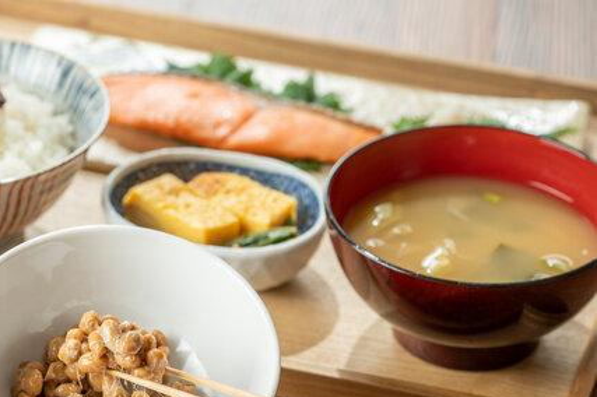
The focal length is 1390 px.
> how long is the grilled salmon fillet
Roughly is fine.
14 cm
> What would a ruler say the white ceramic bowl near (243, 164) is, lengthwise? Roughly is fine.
10 cm
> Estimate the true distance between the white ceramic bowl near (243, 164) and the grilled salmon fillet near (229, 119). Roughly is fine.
6 cm
